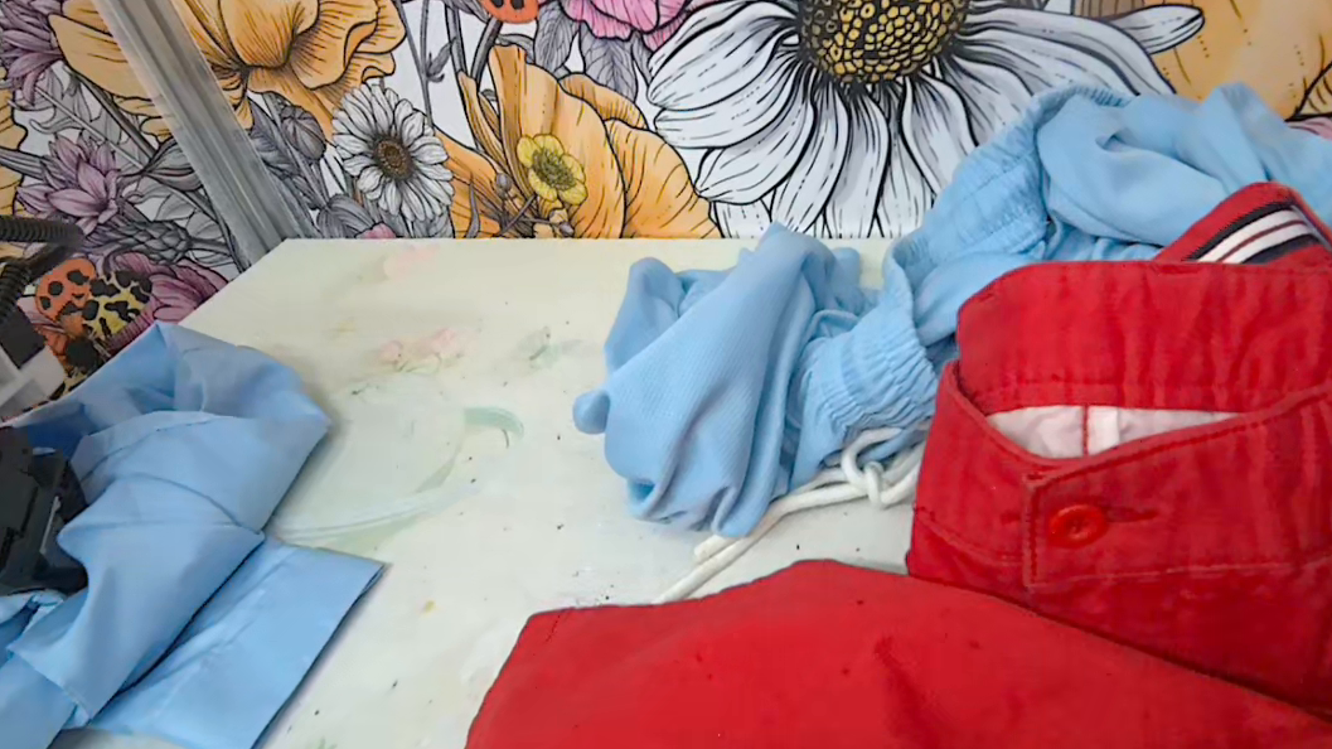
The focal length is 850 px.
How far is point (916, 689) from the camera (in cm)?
23.1
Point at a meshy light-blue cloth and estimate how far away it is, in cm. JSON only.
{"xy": [764, 359], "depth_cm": 36.9}
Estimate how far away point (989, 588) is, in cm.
25.2
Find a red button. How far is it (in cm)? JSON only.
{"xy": [1075, 522], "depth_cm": 23.0}
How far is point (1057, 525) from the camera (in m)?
0.231
